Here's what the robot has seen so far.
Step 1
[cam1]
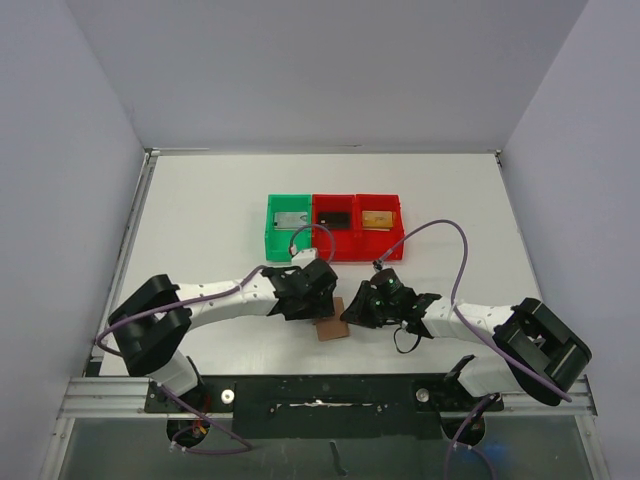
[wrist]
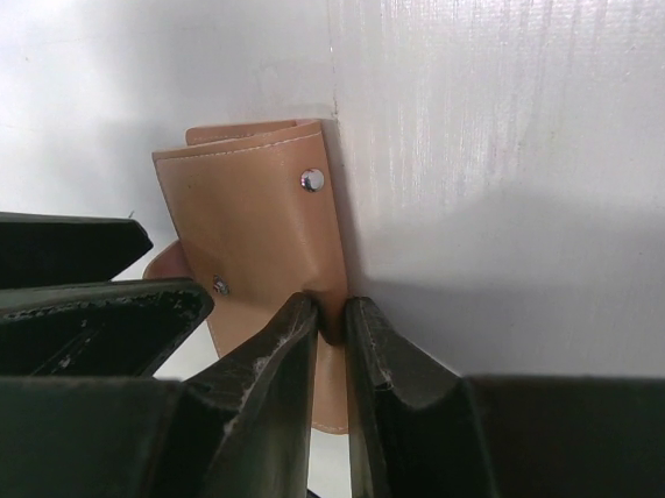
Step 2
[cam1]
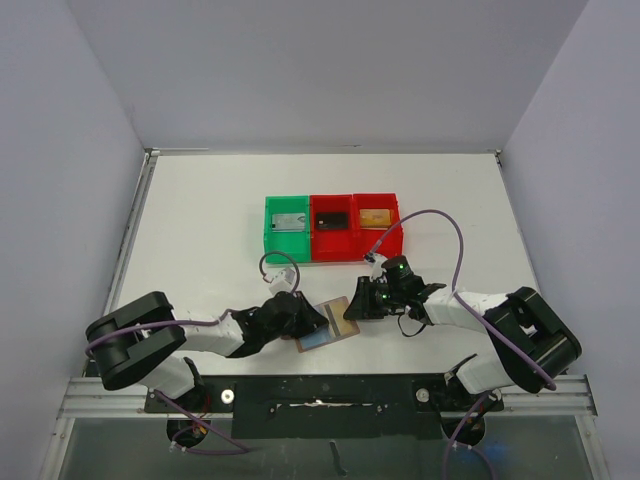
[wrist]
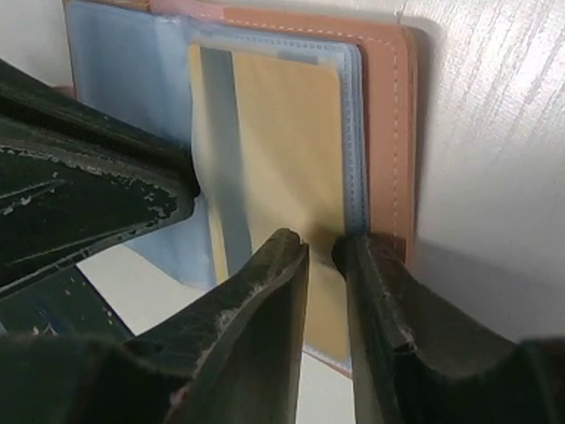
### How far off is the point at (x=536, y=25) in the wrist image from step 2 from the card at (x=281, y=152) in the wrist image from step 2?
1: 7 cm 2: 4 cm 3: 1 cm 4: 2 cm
1: 7 cm

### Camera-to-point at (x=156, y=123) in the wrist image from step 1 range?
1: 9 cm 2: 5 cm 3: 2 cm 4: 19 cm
4: 19 cm

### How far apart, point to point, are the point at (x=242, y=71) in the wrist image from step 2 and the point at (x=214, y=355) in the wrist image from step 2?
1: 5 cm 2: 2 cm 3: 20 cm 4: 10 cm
4: 10 cm

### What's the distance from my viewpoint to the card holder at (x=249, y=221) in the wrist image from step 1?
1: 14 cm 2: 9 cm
1: 14 cm

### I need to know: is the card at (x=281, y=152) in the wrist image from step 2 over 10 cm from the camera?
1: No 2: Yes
2: Yes

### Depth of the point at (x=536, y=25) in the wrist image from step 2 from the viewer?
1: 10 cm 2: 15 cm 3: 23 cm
1: 10 cm

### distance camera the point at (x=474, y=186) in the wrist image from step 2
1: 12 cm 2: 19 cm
1: 12 cm

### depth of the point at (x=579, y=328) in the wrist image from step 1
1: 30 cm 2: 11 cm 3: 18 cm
2: 11 cm

